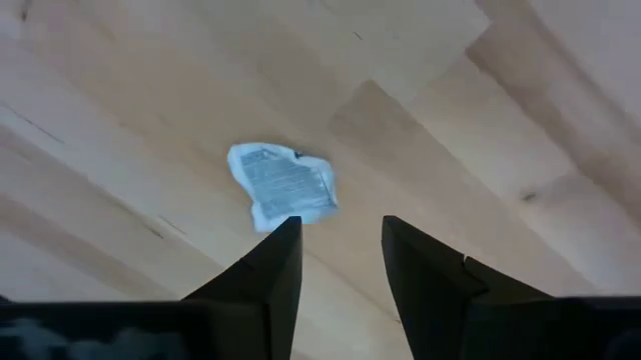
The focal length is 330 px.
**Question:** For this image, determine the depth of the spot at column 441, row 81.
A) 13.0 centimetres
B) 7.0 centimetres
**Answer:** A

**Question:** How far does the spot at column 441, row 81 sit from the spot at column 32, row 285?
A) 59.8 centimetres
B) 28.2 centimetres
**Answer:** B

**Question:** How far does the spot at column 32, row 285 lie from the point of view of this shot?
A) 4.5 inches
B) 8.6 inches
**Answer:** B

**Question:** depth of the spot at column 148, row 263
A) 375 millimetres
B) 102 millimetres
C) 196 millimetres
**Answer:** C

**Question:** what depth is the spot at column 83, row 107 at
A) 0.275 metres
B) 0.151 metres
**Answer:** B

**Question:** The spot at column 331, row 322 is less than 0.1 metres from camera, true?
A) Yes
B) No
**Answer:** B

